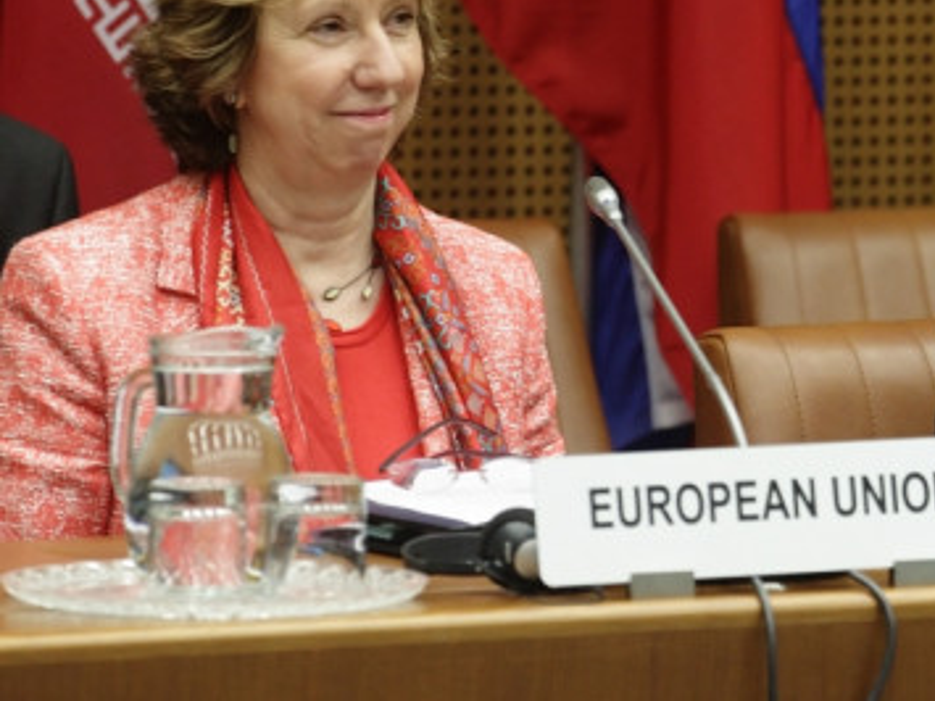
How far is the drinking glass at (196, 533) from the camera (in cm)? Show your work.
Opposite edges: (196, 476), (196, 588)
Physical size ≈ 7.7 cm
Apparent size = 588 − 476 = 112 px
Focal length ≈ 5420 px
Depth = focal length × physical size / apparent size = 5420 × 7.7 / 112 = 372.6 cm
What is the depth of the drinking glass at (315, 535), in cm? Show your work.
Opposite edges: (286, 476), (286, 580)
Physical size ≈ 7.3 cm
Apparent size = 580 − 476 = 104 px
Depth = focal length × physical size / apparent size = 5420 × 7.3 / 104 = 380.4 cm
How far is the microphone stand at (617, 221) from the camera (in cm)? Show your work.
Opposite edges: (589, 176), (743, 449)
Physical size ≈ 26.3 cm
Apparent size = √((743 − 589)² + (449 − 176)²) = 313 px
Depth = focal length × physical size / apparent size = 5420 × 26.3 / 313 = 455.4 cm
